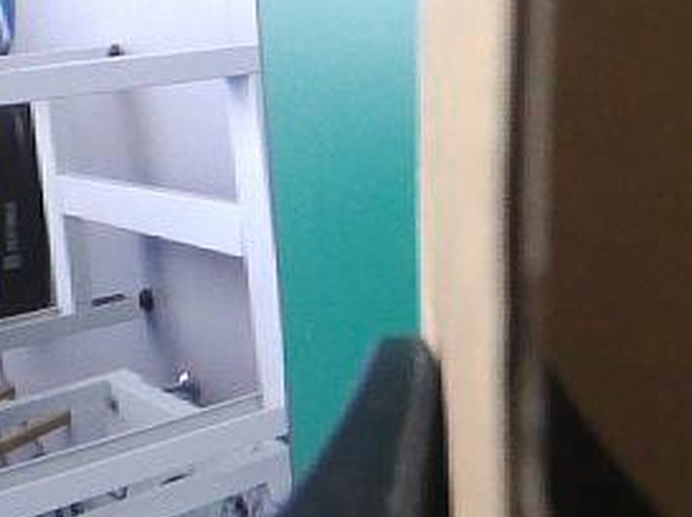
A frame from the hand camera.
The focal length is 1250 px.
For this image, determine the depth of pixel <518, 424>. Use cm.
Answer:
approximately 9.6 cm
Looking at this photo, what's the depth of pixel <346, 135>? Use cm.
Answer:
approximately 48.1 cm
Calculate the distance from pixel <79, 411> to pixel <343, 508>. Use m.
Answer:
approximately 2.997 m
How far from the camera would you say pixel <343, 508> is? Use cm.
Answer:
approximately 8.8 cm
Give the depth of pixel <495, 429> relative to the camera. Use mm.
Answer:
approximately 95 mm
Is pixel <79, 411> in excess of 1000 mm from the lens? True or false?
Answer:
true
